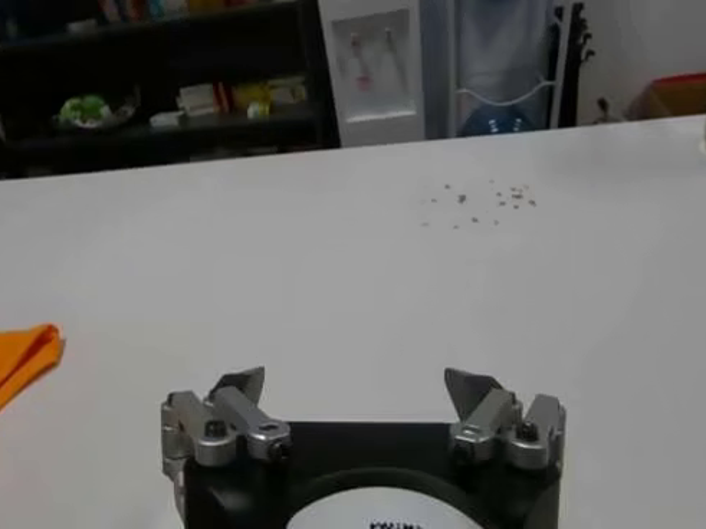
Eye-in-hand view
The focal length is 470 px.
The range from the camera to the surface at 659,98 is 1.76 m.
Between the surface at 354,131 and the surface at 187,40, the distance is 0.82 m.
A string stretched from the surface at 659,98 to the surface at 381,117 would measure 1.03 m.
The depth of the surface at 381,117 is 1.62 m.
The surface at 187,40 sits 1.86 m from the camera.
